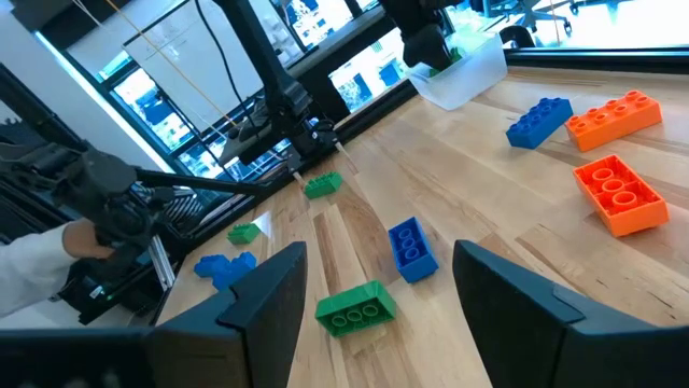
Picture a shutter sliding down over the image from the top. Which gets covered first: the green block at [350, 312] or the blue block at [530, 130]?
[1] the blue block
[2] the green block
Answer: [1]
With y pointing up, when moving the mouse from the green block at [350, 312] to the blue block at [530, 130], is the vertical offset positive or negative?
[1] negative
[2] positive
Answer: [2]
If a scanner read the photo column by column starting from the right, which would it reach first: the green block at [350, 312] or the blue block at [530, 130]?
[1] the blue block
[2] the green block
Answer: [1]
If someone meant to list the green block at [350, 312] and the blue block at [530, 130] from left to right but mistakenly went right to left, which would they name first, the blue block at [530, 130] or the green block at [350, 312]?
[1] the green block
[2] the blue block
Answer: [2]
